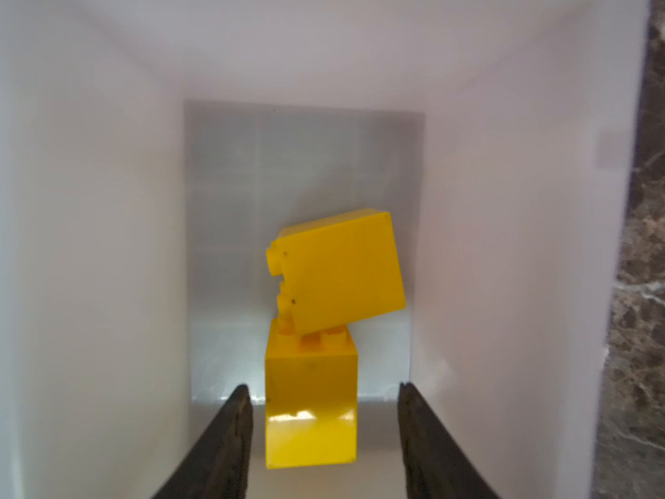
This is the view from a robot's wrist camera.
What is the Euclidean distance from the gripper fingertips to the yellow brick at (x=334, y=256) (millimeters)? No need to be exact. ~42 millimetres.
